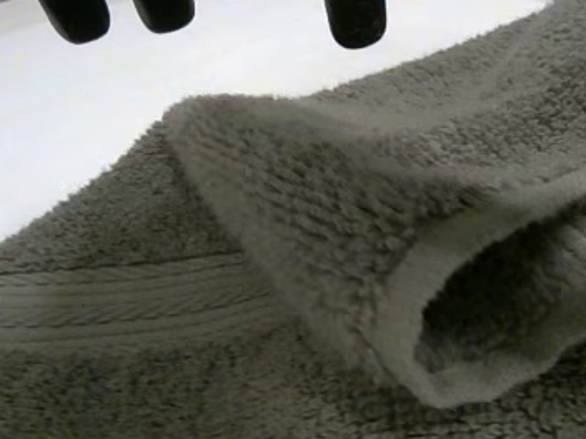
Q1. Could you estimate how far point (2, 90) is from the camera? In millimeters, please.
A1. 444 millimeters

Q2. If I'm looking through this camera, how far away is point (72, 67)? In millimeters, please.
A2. 465 millimeters

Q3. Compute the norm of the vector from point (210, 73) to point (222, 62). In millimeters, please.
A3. 19 millimeters

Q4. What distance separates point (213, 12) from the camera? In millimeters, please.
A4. 531 millimeters

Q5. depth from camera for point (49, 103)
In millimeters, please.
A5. 415 millimeters

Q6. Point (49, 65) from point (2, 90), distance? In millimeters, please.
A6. 42 millimeters

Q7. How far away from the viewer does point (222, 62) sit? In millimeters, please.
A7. 435 millimeters

